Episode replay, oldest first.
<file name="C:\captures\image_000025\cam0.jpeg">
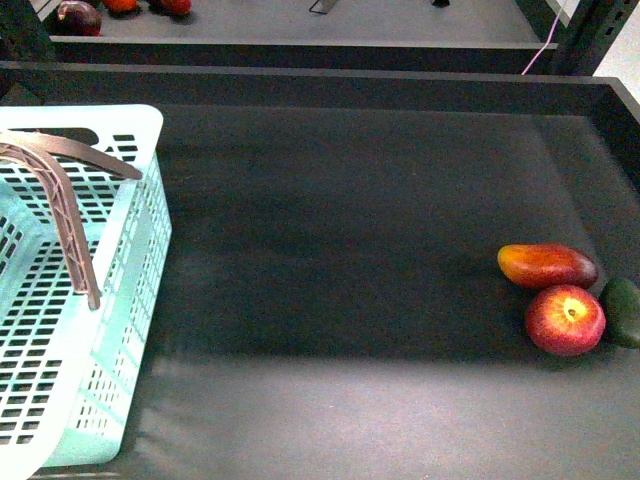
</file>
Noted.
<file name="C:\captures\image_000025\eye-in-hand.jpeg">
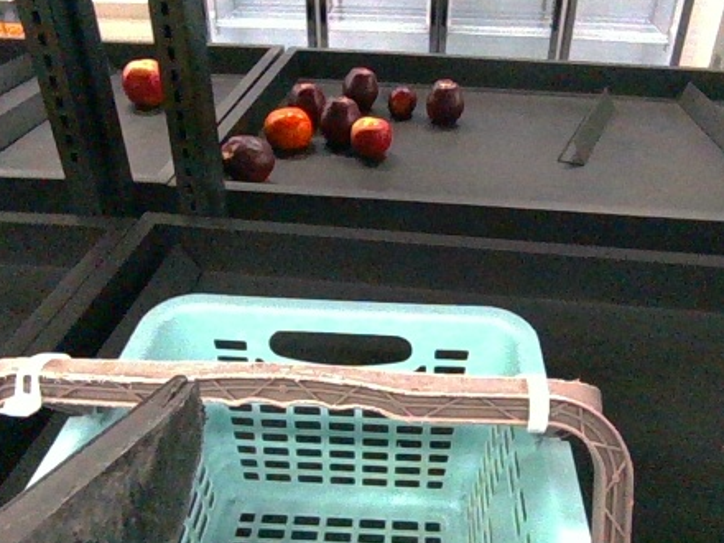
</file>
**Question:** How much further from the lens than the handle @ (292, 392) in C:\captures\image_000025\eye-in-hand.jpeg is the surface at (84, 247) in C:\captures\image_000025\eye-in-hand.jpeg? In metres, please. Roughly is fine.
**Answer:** 0.60

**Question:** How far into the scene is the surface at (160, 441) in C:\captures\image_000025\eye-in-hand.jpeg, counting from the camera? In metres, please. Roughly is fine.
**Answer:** 0.09

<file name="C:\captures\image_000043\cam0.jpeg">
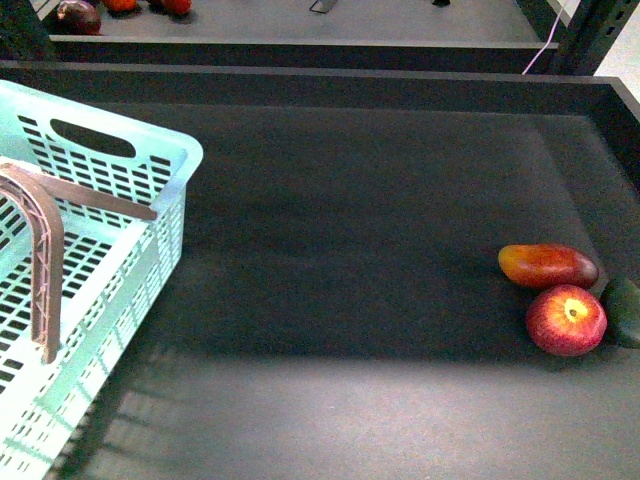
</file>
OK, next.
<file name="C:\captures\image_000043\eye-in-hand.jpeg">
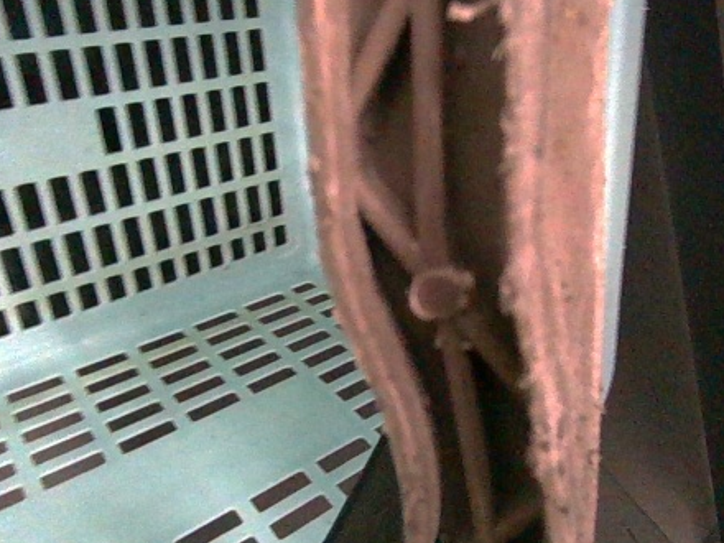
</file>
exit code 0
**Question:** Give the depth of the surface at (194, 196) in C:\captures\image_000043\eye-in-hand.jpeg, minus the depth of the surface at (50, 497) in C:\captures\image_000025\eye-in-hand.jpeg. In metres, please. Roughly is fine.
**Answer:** 0.27

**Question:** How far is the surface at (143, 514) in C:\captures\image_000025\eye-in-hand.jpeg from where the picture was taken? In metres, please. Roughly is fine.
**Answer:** 0.08

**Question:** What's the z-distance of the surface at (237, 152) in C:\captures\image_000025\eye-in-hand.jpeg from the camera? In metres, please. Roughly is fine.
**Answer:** 1.07

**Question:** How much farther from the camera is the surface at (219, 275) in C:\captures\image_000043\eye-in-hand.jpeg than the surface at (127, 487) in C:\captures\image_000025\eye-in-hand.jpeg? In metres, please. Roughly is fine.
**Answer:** 0.28

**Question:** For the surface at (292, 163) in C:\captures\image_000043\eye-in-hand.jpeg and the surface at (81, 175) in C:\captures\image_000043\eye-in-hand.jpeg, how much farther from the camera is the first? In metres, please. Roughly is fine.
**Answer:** 0.06

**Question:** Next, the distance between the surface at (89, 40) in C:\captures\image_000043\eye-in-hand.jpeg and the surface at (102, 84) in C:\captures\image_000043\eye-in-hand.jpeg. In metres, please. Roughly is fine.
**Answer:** 0.02

